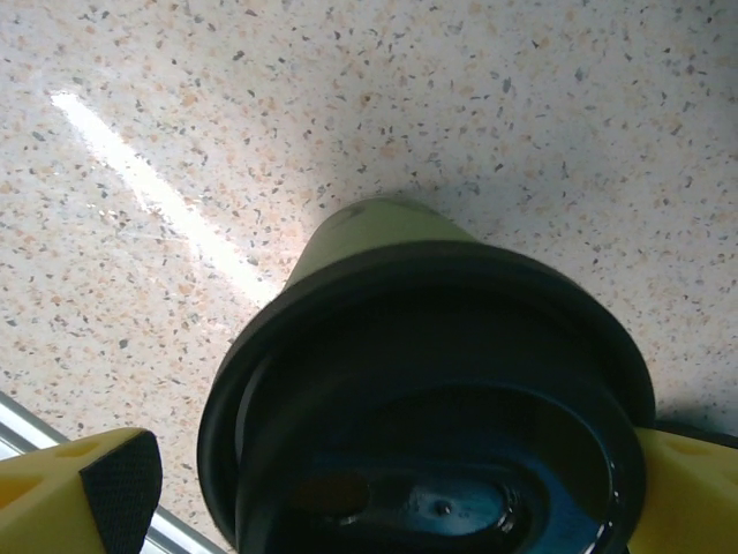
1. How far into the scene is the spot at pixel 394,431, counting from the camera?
around 7 cm
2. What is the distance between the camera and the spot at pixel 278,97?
around 16 cm
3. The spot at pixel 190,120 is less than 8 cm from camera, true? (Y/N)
N
